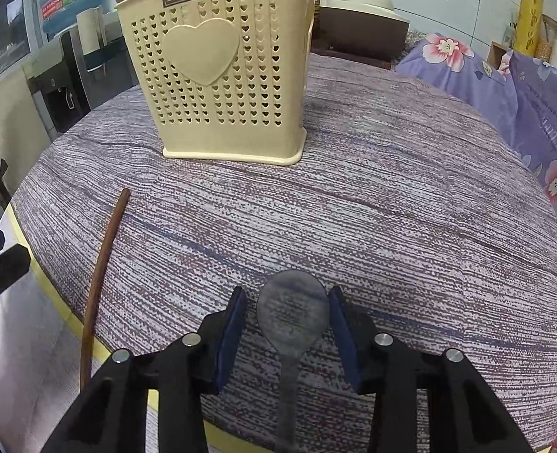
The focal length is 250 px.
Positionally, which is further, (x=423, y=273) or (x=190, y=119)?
(x=190, y=119)

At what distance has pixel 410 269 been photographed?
134 millimetres

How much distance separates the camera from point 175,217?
0.535 feet

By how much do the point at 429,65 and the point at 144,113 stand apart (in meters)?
0.628

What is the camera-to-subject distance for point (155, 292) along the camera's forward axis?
13.0 cm

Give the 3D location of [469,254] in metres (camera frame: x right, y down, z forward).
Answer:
(0.136, 0.019, 0.136)

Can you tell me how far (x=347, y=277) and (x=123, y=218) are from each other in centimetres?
16.9

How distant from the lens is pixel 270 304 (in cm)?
12.2

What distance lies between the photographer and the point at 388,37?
42.0 cm

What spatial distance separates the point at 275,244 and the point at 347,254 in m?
0.044

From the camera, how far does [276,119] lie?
0.166 meters

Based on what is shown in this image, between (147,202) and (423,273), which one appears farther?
(147,202)

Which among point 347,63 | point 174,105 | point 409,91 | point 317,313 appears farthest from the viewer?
point 347,63

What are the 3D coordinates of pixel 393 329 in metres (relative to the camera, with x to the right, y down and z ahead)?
(0.061, 0.054, 0.112)

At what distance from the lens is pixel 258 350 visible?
4.36 inches

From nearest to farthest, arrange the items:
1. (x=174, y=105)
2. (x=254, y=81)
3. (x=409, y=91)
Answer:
1. (x=254, y=81)
2. (x=174, y=105)
3. (x=409, y=91)

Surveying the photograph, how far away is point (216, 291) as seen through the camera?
130mm

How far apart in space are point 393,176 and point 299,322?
141 mm

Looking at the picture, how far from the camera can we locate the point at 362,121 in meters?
0.241

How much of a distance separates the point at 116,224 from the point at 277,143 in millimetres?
141

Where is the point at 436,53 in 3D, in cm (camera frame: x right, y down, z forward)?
(39.1, -44.0, 40.5)

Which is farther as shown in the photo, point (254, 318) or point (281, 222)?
point (281, 222)

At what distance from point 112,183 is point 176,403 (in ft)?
0.713
